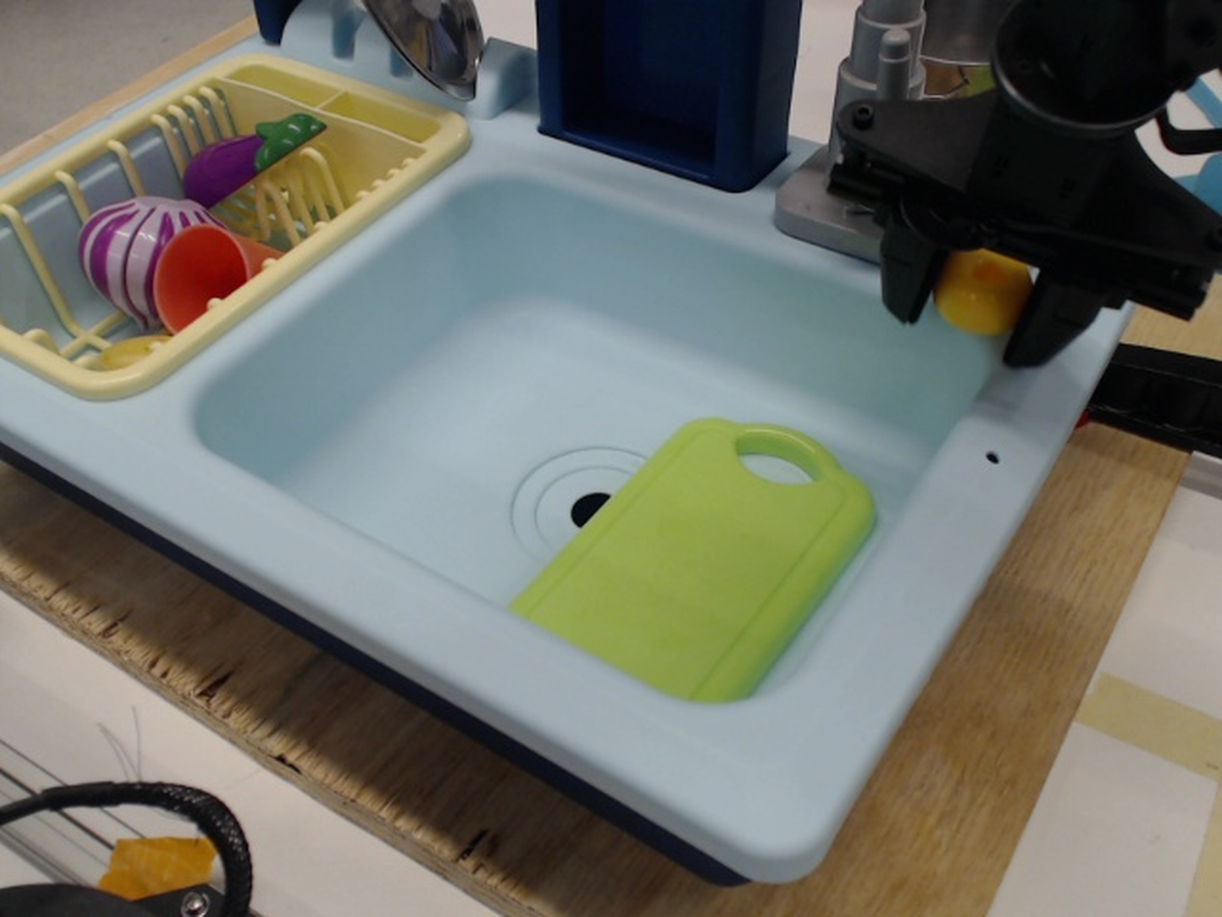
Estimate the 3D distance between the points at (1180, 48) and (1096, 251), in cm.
8.0
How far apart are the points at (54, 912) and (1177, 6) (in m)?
0.303
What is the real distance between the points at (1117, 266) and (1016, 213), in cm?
3.2
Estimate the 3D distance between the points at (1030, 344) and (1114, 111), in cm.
9.6
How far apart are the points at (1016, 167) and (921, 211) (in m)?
0.035
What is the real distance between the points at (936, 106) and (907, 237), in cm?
3.4
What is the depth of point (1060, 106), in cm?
24.5
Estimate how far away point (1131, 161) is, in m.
0.292
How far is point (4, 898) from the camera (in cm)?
27.0
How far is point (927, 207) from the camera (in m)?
0.307
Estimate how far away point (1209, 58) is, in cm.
22.9
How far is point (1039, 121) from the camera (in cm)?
24.9
